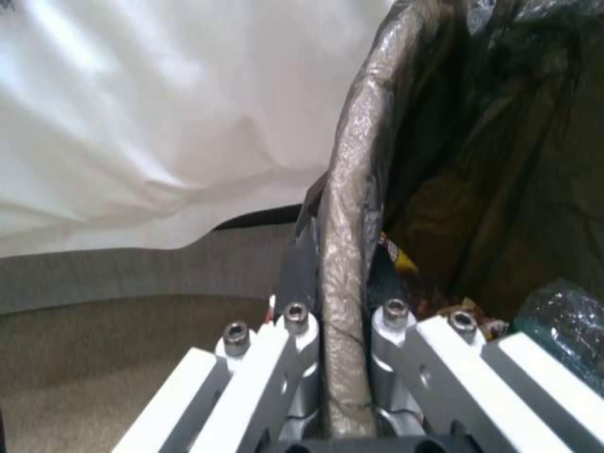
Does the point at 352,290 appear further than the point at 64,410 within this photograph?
No

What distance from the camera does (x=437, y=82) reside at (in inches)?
6.24

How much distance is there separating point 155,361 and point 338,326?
475 millimetres

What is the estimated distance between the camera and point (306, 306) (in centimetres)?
10.3

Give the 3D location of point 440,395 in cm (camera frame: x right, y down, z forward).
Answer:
(3.5, 3.2, 7.7)

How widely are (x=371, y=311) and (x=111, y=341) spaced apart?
1.738ft

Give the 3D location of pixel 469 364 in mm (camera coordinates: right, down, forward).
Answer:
(40, 24, 73)

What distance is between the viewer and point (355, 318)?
0.098 metres

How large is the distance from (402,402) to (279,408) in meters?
0.041

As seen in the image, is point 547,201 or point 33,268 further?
point 33,268

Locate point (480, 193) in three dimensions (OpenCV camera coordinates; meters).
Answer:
(0.122, -0.018, 0.208)

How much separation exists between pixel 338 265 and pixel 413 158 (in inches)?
4.25

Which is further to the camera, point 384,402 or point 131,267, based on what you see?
point 131,267

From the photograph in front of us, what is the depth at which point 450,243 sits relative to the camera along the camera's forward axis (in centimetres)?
22.8

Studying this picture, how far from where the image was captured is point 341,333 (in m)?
0.096

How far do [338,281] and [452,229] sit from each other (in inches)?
6.14

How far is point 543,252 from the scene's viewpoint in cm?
20.5

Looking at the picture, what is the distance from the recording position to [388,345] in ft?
0.305

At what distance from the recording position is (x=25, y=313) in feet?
1.687

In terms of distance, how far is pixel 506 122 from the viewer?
0.602ft

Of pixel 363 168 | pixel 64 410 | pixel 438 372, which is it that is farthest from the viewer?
pixel 64 410

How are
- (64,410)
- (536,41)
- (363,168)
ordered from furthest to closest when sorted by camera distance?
(64,410), (536,41), (363,168)

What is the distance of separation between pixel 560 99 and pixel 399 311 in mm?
154
